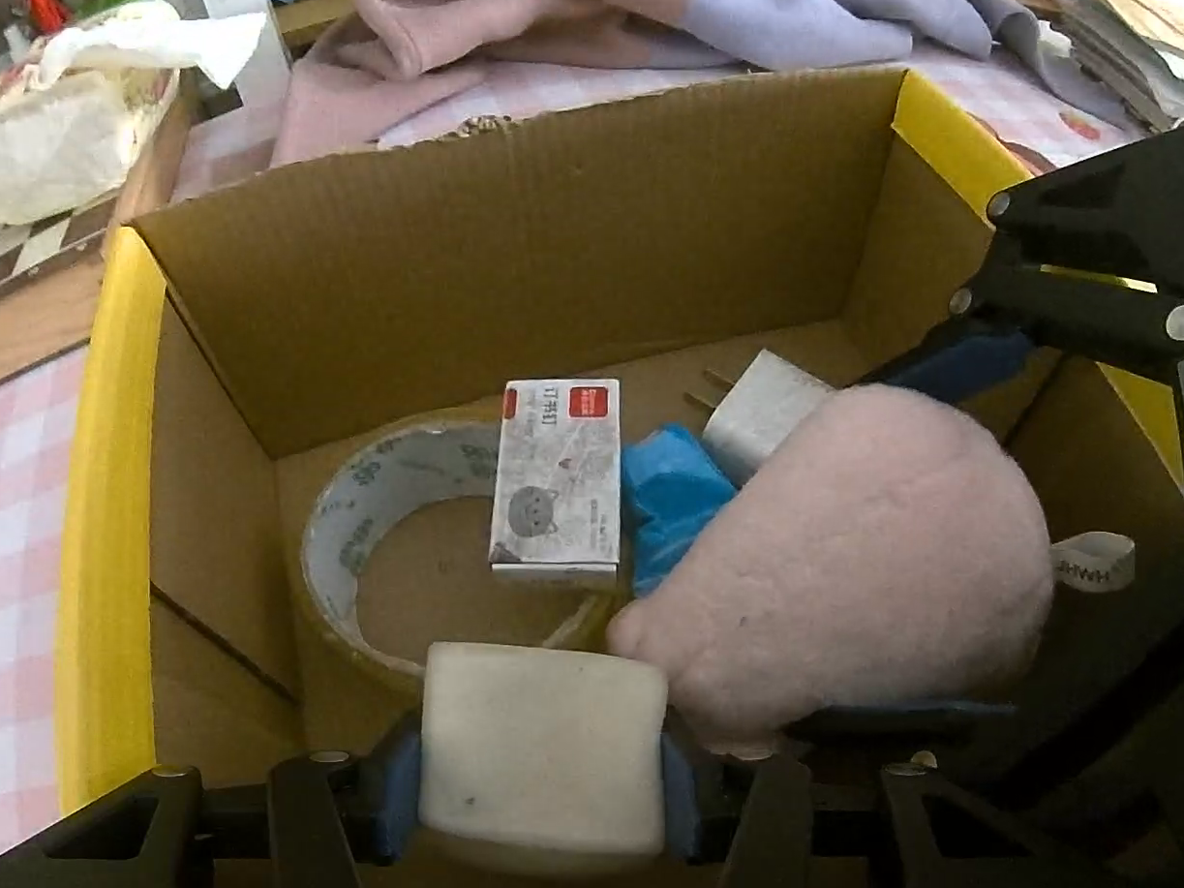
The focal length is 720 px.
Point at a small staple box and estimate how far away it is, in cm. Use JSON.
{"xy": [557, 482], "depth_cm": 17.3}
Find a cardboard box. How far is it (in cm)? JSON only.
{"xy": [106, 511], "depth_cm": 11.9}
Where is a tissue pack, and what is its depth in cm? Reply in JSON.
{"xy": [58, 124], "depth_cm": 23.5}
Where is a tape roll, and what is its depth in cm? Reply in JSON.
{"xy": [349, 511], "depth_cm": 20.7}
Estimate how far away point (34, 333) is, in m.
0.281
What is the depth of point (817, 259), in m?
0.229
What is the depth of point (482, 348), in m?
0.230
